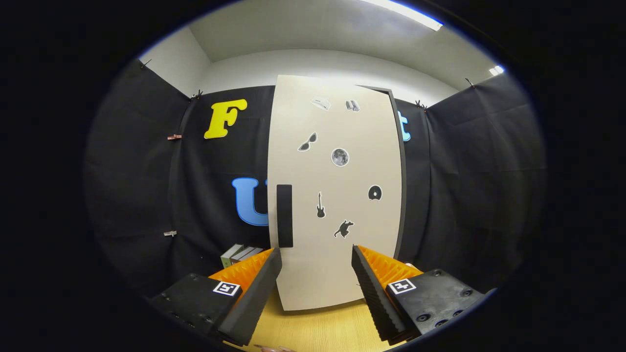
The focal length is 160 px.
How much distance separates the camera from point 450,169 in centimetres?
81.1

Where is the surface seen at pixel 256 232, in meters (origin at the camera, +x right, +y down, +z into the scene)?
(-0.303, 0.293, 0.736)

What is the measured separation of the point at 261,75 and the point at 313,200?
1.190m

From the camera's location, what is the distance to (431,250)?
84.4 cm

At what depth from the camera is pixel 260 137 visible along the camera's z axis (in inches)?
30.19

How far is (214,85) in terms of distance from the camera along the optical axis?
0.835 meters

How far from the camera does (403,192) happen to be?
372 mm

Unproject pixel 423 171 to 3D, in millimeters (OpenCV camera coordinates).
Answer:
(736, -83, 924)

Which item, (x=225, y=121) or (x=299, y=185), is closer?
(x=299, y=185)

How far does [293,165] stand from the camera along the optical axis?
0.920 feet

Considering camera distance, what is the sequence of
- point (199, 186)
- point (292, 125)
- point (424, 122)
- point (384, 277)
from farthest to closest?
point (424, 122), point (199, 186), point (292, 125), point (384, 277)

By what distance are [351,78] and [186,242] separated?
63.80 inches

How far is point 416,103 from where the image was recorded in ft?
3.079

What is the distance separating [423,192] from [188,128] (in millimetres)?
1609

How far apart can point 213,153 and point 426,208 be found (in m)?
1.392

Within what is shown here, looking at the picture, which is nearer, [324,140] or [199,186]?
[324,140]

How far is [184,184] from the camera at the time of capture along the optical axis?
25.97 inches
